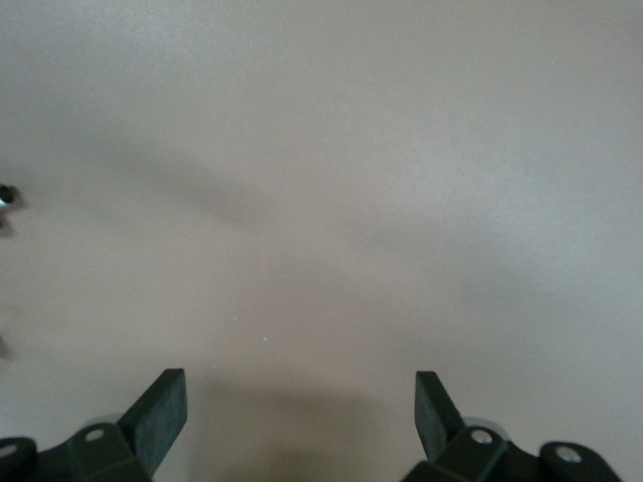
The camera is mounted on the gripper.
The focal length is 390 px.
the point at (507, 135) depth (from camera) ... 33.7 cm
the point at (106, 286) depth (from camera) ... 35.4 cm
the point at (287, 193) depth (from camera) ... 33.9 cm
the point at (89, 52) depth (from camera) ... 29.8 cm
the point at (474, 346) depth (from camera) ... 39.8 cm
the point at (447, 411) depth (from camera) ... 12.0 cm
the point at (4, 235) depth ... 33.4 cm
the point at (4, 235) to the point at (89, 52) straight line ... 17.4 cm
